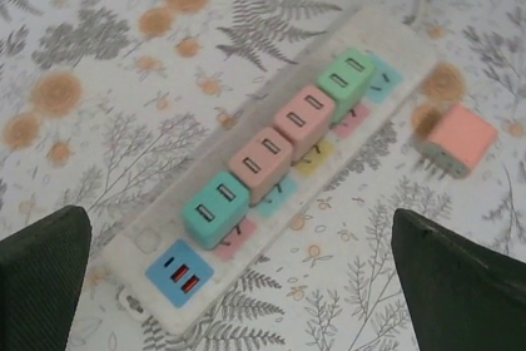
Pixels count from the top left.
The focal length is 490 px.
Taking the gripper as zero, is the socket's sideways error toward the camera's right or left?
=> right
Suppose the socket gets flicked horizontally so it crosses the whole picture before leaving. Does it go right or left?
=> left
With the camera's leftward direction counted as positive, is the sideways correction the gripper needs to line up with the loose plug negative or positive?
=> negative
